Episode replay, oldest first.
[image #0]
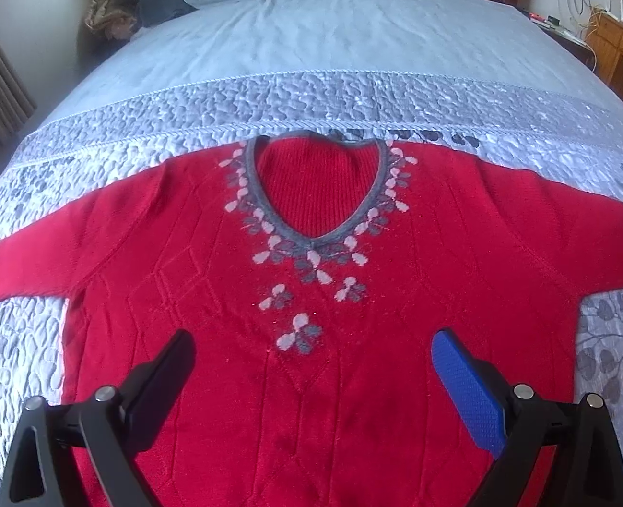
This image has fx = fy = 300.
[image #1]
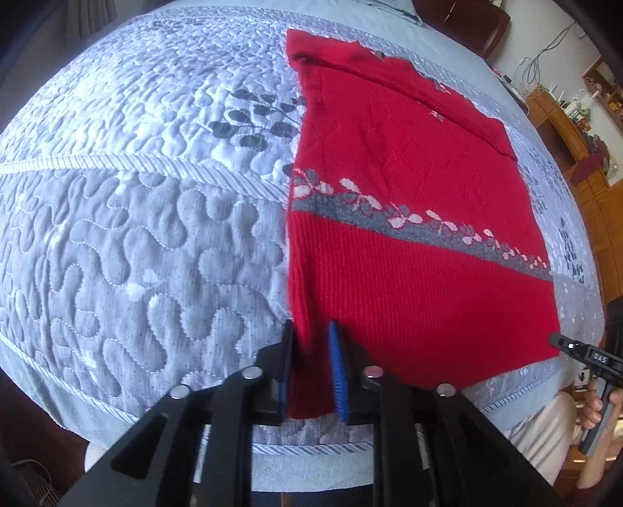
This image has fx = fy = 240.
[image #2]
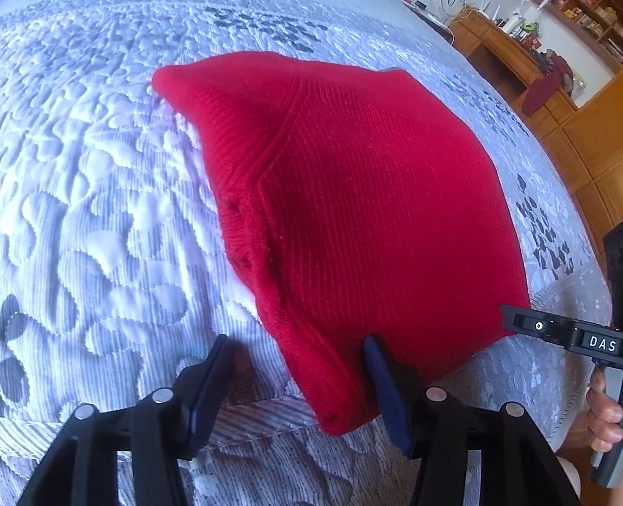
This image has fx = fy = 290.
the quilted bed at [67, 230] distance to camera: 0.100 m
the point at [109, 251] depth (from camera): 0.107 m
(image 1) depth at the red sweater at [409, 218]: 0.169 m
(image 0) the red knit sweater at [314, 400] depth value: 0.171 m
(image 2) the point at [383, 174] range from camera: 0.156 m
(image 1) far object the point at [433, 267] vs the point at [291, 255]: the point at [433, 267]
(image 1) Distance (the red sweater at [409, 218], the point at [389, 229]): 0.024 m
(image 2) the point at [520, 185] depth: 0.339 m
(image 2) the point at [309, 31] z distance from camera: 0.334 m
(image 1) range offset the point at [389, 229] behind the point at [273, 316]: 0.040 m
